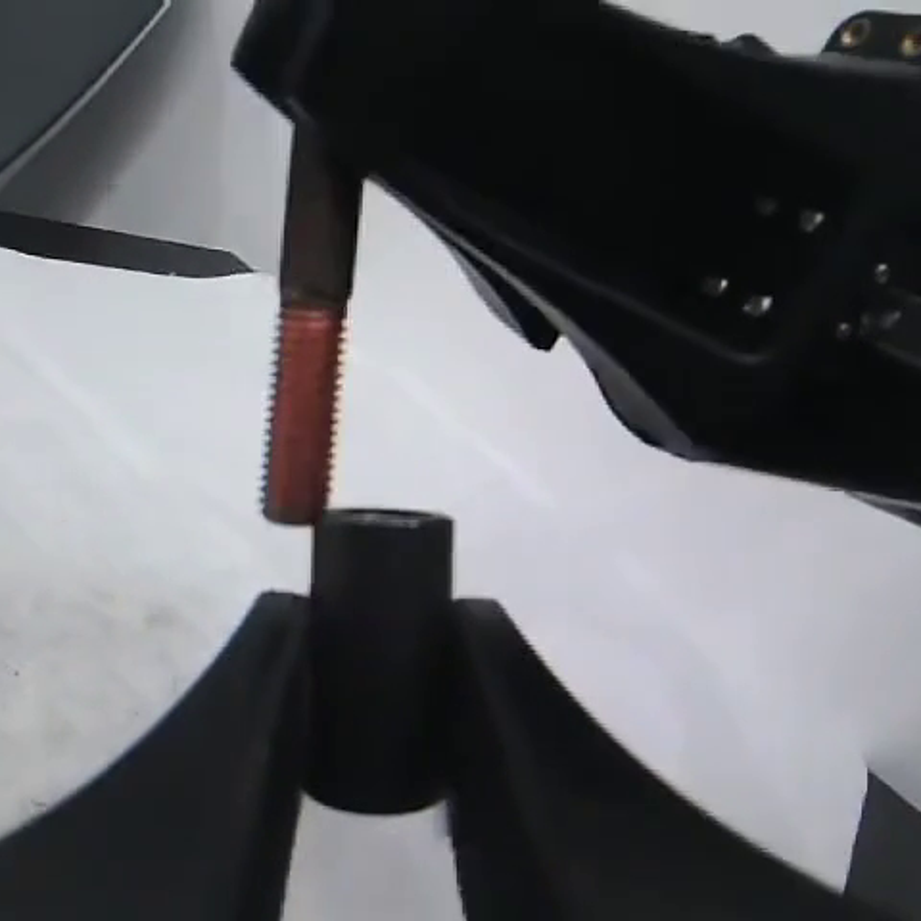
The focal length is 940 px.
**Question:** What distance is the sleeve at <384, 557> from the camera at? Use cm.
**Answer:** Approximately 11 centimetres.

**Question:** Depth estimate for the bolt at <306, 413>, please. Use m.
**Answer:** Approximately 0.11 metres.

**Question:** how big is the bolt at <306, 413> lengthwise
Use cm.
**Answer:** Approximately 4 centimetres.

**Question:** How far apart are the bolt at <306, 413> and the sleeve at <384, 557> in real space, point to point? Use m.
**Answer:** Approximately 0.02 metres.

